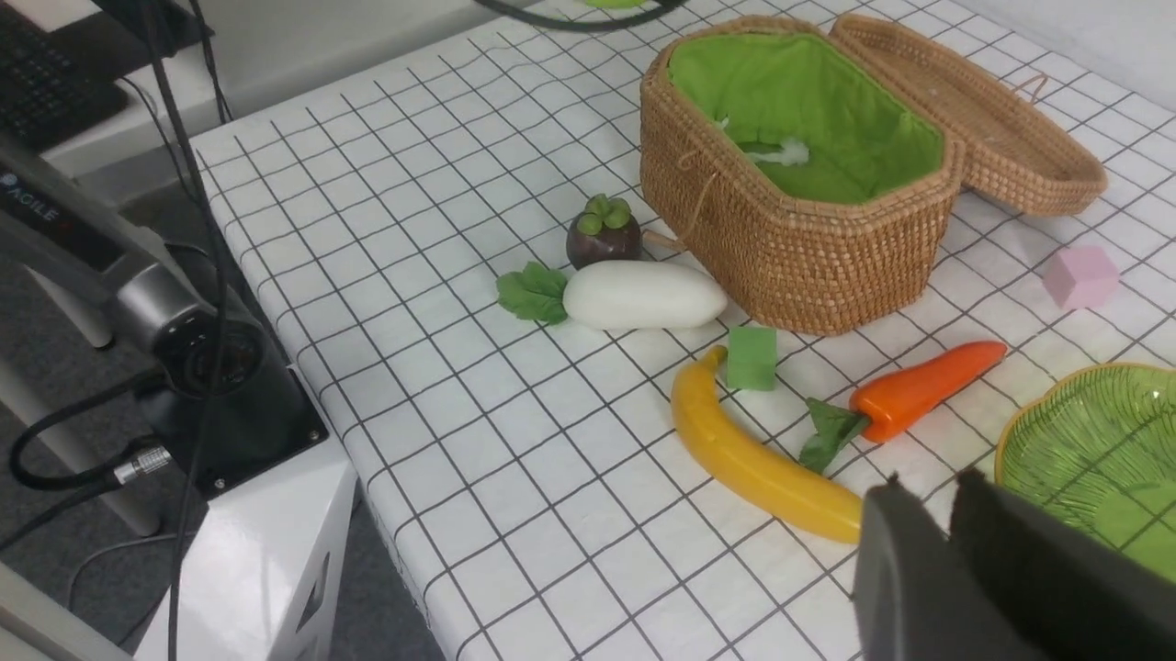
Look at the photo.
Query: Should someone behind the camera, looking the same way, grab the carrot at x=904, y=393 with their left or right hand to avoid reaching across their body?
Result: Right.
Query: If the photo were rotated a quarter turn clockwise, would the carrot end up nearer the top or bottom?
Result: Bottom.
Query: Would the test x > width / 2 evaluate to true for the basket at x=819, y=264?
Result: Yes.
